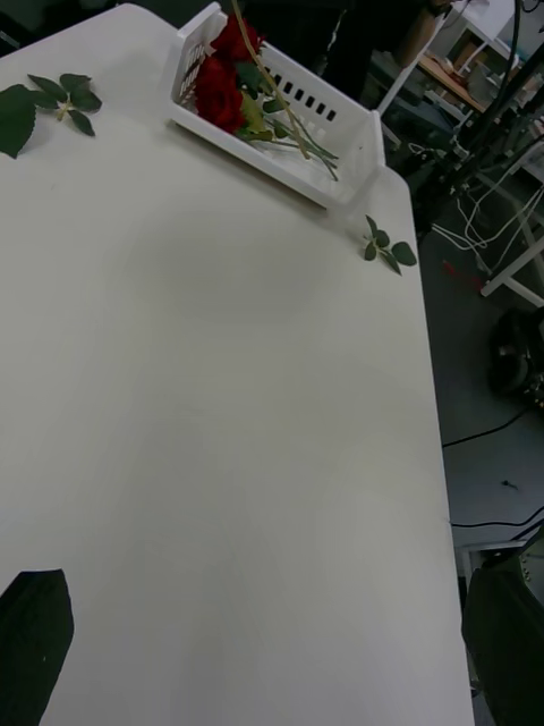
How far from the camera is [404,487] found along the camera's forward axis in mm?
500

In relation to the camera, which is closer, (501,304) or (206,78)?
(206,78)

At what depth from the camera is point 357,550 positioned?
0.423 meters

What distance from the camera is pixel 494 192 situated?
402.2 cm

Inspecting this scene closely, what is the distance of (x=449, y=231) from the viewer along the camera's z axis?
3.133 m

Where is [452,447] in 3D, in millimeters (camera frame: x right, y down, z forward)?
(747, 344, 1808)

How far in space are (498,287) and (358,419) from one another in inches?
113.68

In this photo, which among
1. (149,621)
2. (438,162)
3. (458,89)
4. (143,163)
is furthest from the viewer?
(458,89)

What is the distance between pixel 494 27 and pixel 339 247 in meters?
2.660

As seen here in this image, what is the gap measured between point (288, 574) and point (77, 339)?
0.281 meters

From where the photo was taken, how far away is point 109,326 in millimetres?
435

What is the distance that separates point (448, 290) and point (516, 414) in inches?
32.14

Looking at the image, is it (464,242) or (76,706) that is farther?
(464,242)

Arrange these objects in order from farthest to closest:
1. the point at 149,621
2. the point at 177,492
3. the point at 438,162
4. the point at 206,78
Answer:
1. the point at 438,162
2. the point at 206,78
3. the point at 177,492
4. the point at 149,621

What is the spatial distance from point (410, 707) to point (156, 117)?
81.2 cm

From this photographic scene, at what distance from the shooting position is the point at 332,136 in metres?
0.911

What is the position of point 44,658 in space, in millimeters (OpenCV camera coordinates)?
(-47, 62, 92)

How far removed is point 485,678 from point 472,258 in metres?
3.362

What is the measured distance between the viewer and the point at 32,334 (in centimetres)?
39.2

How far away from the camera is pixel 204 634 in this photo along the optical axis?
12.63 inches

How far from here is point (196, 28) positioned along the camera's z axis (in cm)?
67.6

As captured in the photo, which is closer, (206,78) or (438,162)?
(206,78)

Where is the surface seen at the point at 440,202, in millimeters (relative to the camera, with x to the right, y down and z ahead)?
(425, -401, 1102)
